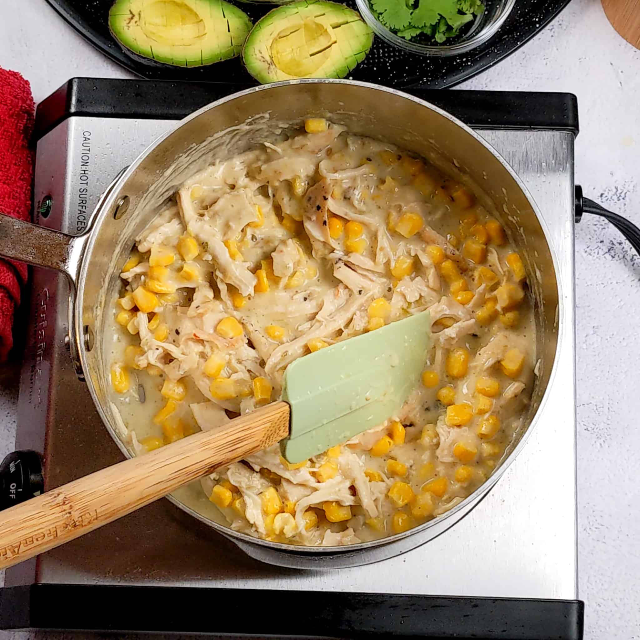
Distance, the spot at pixel (x=303, y=225) to the green silicone spatula at (x=352, y=384) (centimeters)? Answer: 10.3 cm
I'm checking: the spot at pixel (x=377, y=352) further than 34 cm from the camera? (yes/no) Answer: yes
From the camera, how far is the green silicone spatula at (x=352, y=384) (centimeters)? Answer: 52.8 cm
Tell me if the spot at pixel (x=269, y=19) is nearer to the camera than 100 cm. (yes/no) Answer: yes
